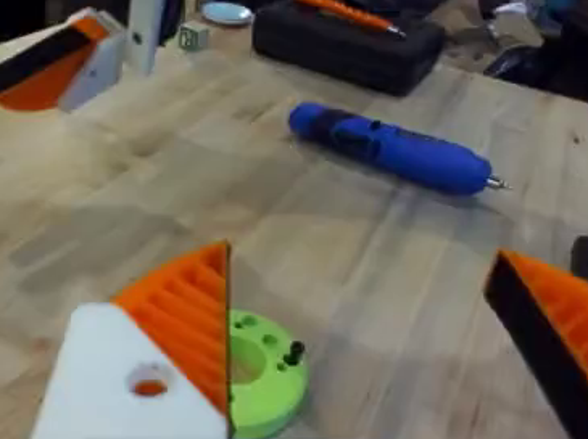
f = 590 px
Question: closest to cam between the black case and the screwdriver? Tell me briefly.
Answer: Closer: the screwdriver

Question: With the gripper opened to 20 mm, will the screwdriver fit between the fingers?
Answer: no

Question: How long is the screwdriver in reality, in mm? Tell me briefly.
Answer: around 227 mm

